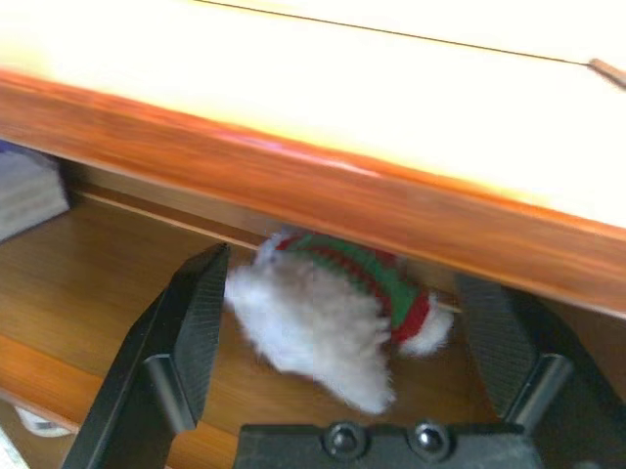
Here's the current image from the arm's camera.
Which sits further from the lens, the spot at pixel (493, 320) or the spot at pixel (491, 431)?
Looks like the spot at pixel (493, 320).
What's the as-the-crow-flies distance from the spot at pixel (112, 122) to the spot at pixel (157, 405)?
That's roughly 2.2 inches.
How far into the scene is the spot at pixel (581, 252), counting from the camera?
Roughly 2.5 inches.
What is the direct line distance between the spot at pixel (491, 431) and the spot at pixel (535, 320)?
Looks like 1.0 inches.
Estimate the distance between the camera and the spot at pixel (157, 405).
2.9 inches from the camera.
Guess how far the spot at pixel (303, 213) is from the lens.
It's 2.8 inches away.
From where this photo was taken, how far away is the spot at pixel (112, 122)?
Depth: 2.9 inches.
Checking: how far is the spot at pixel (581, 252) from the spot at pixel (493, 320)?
Somewhere around 1.1 inches.
